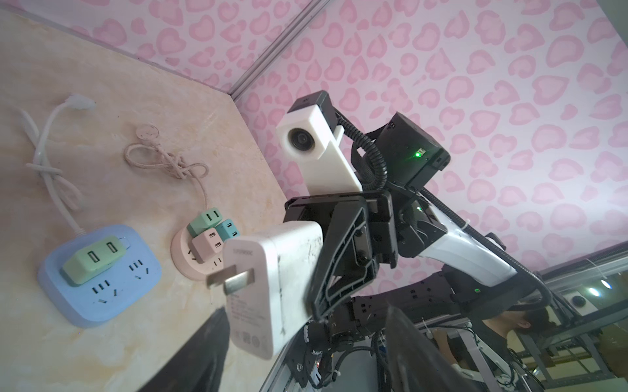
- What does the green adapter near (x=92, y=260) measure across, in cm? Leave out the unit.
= 3.0
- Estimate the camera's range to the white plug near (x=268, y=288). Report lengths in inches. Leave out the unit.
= 4.0
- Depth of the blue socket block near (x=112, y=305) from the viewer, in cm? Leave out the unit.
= 25.8
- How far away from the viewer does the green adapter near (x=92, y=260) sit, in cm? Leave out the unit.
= 22.7
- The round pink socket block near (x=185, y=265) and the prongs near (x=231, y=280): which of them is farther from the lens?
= round pink socket block
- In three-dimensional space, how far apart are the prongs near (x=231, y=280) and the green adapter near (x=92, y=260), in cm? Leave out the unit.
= 22.9
